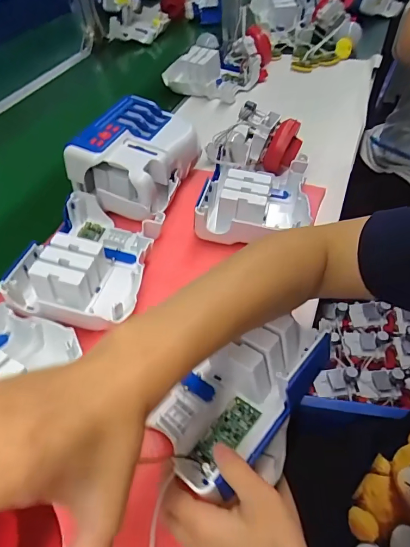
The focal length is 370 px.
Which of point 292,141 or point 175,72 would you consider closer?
point 292,141

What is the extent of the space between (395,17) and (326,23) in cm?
27.3

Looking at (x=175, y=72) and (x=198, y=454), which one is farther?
(x=175, y=72)

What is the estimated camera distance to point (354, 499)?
0.375 m

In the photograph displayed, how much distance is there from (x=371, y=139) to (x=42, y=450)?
3.276 feet

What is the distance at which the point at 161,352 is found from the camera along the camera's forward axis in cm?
19.6

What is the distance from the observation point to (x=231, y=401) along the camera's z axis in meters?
0.347

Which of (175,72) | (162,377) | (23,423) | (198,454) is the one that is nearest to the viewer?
(23,423)

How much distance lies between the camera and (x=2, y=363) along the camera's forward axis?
34.1 cm

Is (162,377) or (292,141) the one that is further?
(292,141)

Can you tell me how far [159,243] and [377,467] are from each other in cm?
35.7

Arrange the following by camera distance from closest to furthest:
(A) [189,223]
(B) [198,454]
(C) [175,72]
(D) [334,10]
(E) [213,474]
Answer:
(E) [213,474] → (B) [198,454] → (A) [189,223] → (C) [175,72] → (D) [334,10]

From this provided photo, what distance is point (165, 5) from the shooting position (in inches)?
48.37

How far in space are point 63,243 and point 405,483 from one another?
424 mm

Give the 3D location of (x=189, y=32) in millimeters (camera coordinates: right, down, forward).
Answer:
(-48, -753, 1165)

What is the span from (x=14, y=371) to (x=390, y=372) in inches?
27.13

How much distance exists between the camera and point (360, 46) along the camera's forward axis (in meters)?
0.988

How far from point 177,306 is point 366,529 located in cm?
31.7

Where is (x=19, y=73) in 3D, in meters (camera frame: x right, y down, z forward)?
(-0.685, -0.737, 1.374)

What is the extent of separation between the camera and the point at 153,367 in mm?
189

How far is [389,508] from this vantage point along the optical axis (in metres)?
0.344

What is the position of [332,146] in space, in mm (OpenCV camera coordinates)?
(339, -337, 989)

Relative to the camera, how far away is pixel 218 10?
1196 millimetres
